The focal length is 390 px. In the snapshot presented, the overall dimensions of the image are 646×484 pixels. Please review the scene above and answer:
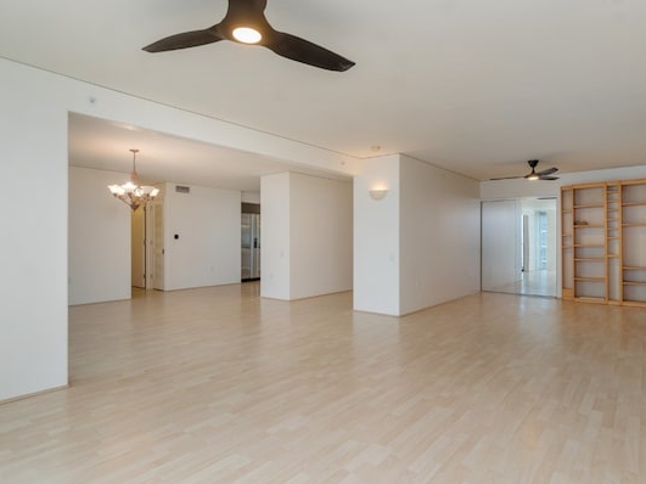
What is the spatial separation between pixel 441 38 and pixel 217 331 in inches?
177

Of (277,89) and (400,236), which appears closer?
(277,89)

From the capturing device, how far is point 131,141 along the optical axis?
529cm

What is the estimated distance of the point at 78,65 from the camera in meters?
3.20

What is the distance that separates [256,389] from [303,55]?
8.75ft

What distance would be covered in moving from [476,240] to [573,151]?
3.41m

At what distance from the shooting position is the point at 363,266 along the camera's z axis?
686 centimetres

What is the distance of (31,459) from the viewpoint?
2339 millimetres

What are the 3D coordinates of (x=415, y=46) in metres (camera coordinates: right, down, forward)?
(0.67, -1.42, 2.82)

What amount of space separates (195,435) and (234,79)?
112 inches

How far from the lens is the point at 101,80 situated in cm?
351

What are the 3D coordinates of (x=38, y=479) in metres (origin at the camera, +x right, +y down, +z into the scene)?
(-1.56, 1.30, 2.14)

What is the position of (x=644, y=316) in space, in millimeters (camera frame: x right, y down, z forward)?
(5335, 1244, 6351)

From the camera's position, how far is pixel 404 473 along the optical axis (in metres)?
2.16

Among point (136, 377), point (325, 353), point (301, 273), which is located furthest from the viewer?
point (301, 273)

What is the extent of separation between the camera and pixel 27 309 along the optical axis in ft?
10.5

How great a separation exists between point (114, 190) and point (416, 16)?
244 inches

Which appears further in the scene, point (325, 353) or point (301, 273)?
point (301, 273)

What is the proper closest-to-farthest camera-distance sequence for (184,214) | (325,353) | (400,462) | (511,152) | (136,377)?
1. (400,462)
2. (136,377)
3. (325,353)
4. (511,152)
5. (184,214)

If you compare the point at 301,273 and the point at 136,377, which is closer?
the point at 136,377

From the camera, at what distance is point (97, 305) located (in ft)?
24.6

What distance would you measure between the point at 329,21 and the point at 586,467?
312 cm

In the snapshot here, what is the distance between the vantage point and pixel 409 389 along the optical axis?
11.0ft
